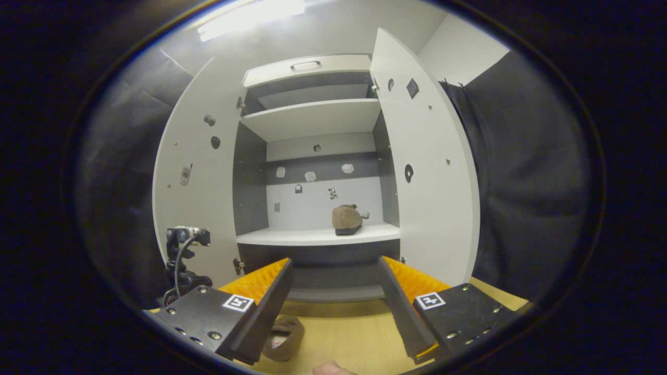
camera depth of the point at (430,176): 23 centimeters.
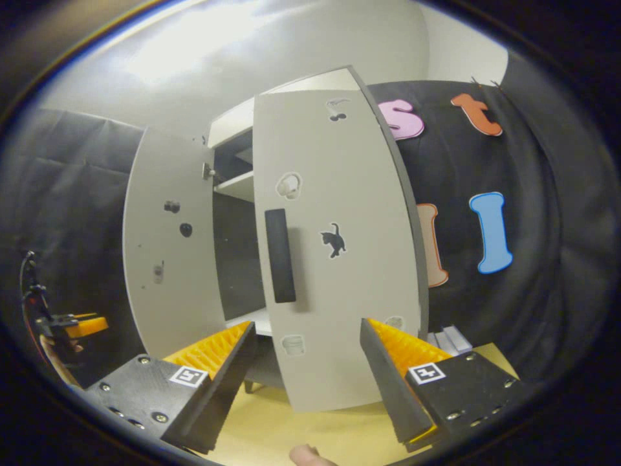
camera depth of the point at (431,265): 60 centimeters.
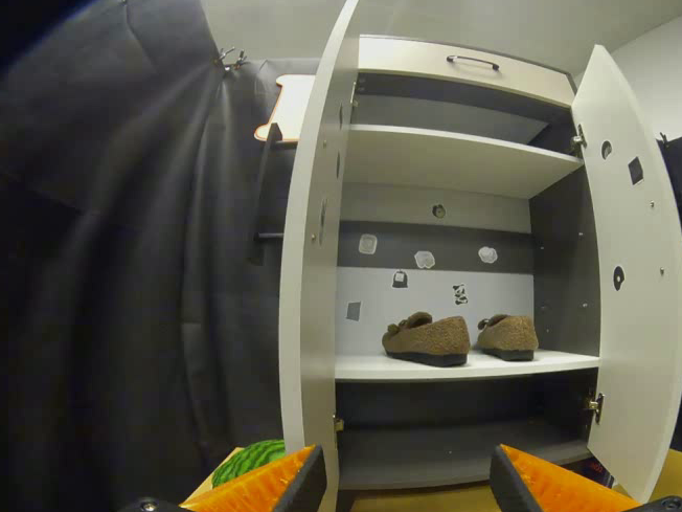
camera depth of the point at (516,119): 66 centimeters.
